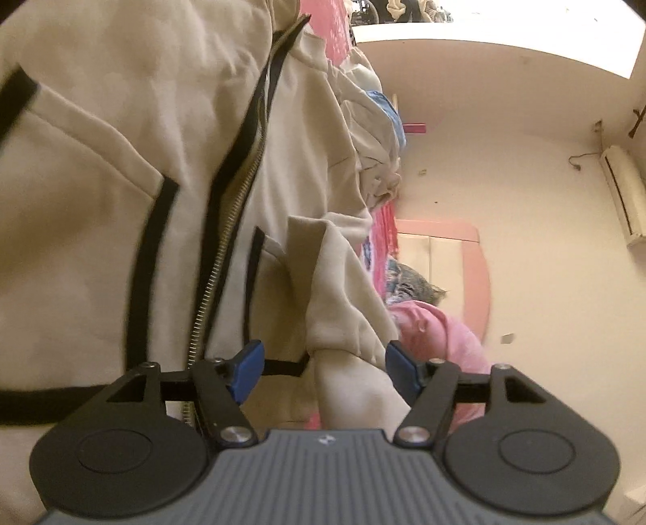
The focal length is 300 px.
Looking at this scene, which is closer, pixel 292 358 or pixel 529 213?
pixel 292 358

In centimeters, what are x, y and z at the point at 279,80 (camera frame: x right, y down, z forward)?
(-4.6, -19.6, 25.2)

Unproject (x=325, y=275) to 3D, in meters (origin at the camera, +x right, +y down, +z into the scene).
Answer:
(0.000, -0.001, 0.185)

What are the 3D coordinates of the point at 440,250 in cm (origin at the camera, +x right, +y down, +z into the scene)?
(63.0, -14.9, 157.9)

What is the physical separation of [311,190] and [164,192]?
8.32 inches

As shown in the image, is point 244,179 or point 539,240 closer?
point 244,179

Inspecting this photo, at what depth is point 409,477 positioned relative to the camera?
47mm

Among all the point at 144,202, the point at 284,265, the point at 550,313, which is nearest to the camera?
the point at 144,202

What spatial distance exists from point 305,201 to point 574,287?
184.7cm

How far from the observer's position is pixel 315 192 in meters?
0.339

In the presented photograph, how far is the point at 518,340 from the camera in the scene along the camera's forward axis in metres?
1.386

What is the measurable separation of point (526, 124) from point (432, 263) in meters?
1.382

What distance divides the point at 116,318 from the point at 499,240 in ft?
6.104

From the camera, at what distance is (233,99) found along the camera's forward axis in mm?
179

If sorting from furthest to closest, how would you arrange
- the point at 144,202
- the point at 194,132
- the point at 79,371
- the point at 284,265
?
the point at 284,265 → the point at 194,132 → the point at 144,202 → the point at 79,371

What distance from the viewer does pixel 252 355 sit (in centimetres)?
12.2

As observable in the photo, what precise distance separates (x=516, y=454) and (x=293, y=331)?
0.779ft

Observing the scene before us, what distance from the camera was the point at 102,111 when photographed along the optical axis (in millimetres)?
86

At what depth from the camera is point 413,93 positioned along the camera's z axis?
1.650 metres

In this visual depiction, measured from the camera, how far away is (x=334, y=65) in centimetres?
49.8

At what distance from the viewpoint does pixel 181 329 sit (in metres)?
0.159

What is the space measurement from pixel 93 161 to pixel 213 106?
0.330 ft

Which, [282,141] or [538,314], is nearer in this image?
[282,141]
